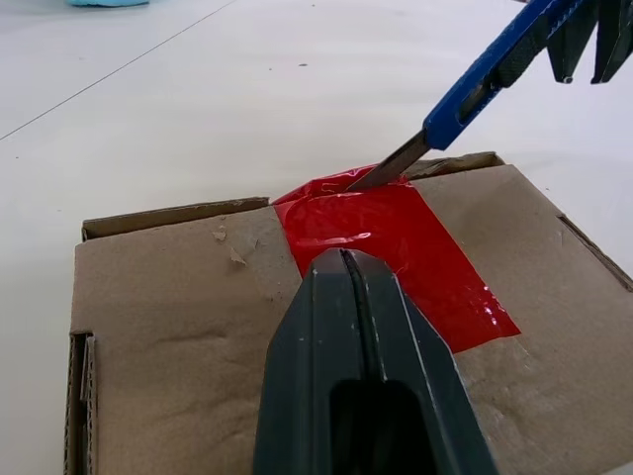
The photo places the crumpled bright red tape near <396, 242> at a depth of twelve centimetres.
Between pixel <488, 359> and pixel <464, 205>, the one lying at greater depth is pixel <464, 205>.
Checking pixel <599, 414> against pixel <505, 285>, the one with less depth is pixel <599, 414>.
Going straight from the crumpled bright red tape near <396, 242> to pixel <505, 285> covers three centimetres.
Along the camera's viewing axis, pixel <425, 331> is six centimetres out.
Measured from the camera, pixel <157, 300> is ten centimetres away.
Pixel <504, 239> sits thirteen centimetres from the camera.
